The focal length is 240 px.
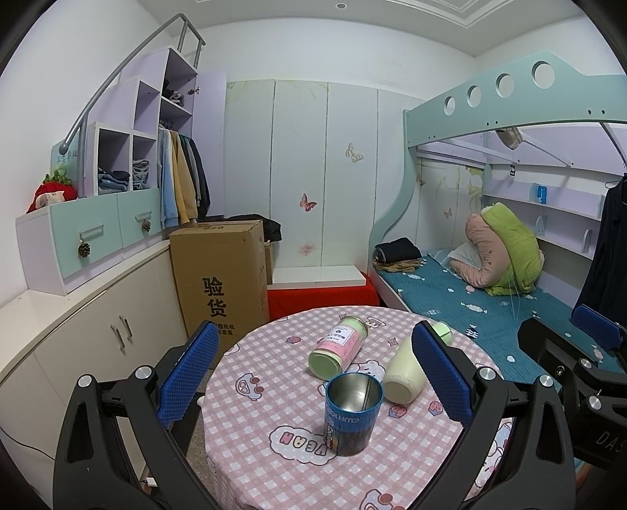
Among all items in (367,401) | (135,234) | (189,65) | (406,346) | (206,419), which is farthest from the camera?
(189,65)

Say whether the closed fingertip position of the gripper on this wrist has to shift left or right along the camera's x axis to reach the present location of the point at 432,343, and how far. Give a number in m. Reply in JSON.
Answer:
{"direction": "right", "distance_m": 0.048}

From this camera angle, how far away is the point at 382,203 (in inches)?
71.77

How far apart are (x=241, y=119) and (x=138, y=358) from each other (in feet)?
5.401

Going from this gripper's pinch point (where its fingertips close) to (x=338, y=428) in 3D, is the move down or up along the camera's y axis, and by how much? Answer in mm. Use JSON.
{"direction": "down", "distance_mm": 161}

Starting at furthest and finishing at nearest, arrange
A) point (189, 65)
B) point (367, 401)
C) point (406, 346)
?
point (189, 65), point (406, 346), point (367, 401)

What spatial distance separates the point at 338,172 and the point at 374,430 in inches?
66.66

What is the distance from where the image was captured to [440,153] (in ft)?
5.583

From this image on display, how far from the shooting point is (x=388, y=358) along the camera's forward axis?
44.1 cm

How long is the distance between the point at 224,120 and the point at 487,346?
2.120 metres

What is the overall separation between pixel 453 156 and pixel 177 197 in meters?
2.100

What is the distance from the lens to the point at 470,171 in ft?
5.826

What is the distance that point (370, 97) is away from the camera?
1563mm

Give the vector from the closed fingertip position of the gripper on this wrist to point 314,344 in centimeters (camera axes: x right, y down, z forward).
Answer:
(0.2, 15.6, 36.6)

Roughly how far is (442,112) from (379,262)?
1.123 m

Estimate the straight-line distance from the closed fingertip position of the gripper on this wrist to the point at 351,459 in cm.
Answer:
26.1

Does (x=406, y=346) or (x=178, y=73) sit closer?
(x=406, y=346)

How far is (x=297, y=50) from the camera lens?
140.2 cm

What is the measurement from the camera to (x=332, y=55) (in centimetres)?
143.7

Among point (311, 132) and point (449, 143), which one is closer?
point (449, 143)

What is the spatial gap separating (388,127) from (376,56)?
2.246 feet

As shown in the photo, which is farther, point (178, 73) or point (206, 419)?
point (178, 73)

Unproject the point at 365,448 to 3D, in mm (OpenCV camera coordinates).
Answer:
(71, 265, 250)

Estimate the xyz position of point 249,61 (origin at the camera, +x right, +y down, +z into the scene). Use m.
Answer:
(-0.501, -1.519, 1.389)

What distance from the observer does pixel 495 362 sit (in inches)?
27.09

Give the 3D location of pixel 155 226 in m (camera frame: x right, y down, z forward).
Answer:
(-0.822, -0.149, 1.060)

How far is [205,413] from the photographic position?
0.973 ft
